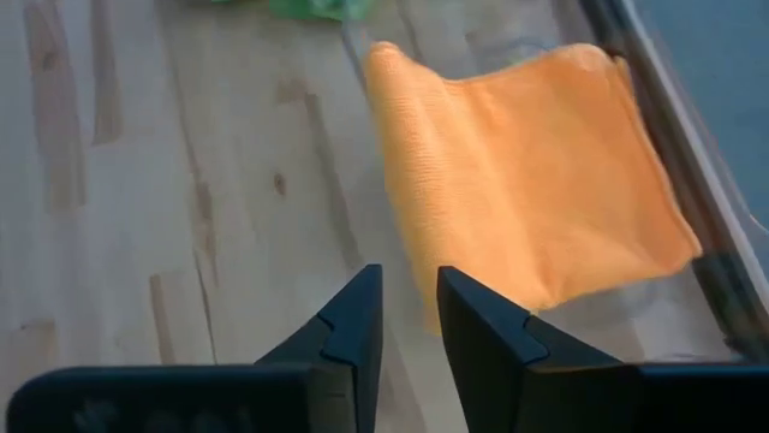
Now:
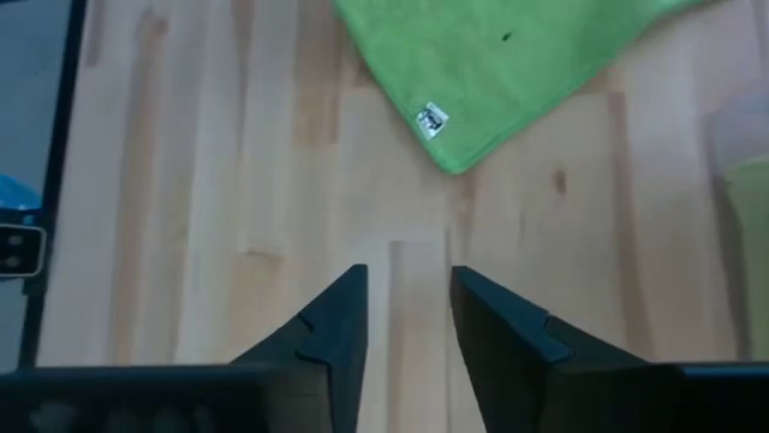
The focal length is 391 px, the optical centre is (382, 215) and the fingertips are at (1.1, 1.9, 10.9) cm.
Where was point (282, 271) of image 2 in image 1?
[57, 338]
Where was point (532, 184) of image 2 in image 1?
[258, 190]
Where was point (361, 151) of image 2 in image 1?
[109, 198]
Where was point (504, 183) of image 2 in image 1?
[234, 196]
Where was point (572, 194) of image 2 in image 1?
[291, 194]
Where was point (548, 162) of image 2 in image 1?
[266, 166]
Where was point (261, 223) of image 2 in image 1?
[29, 295]
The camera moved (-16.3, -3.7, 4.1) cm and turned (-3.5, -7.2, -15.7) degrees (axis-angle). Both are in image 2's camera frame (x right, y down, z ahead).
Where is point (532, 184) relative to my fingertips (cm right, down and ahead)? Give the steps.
In image 1: (258, 190)
Lens distortion: small
Corrected for the turn = (258, 190) rotated by (3.5, 7.2, 15.7) degrees = (323, 142)
Shift in x = 323 - 532 = -209 px
Pixels from centre = 323 - 382 = -59 px
Depth = (focal length * move right - pixels from centre * move ahead) / shift = (391 * (-16.3) - (-59) * 4.1) / (-209) = (-6373.3 - (-241.9)) / (-209) = -6131.4 / (-209) = 29.3 cm
Right of the camera ≈ 11.4 cm
Down from the camera ≈ -2.3 cm
From the fingertips = (right, down, depth) - fingertips = (11.4, -2.3, 29.3) - (1.1, 1.9, 10.9) = (10.3, -4.2, 18.4) cm
Would closing now pinch that exact spot? no
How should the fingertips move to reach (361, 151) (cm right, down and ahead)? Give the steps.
In image 1: (109, 198)
Lens distortion: small
Corrected for the turn = (109, 198) rotated by (3.5, 7.2, 15.7) degrees = (190, 114)
Shift in x = 190 - 361 = -171 px
Pixels from centre = 190 - 382 = -192 px
Depth = (focal length * move right - pixels from centre * move ahead) / shift = (391 * (-16.3) - (-192) * 4.1) / (-171) = (-6373.3 - (-787.2)) / (-171) = -5586.1 / (-171) = 32.7 cm
Right of the camera = (x - centre x) * depth / focal length = (361 - 382) * 32.7 / 391 = -1.8 cm
Down from the camera = (y - centre y) * depth / focal length = (151 - 215) * 32.7 / 391 = -5.4 cm
From the fingertips = (right, down, depth) - fingertips = (-1.8, -5.4, 32.7) - (1.1, 1.9, 10.9) = (-2.9, -7.3, 21.8) cm
Would closing now pinch that exact spot? no
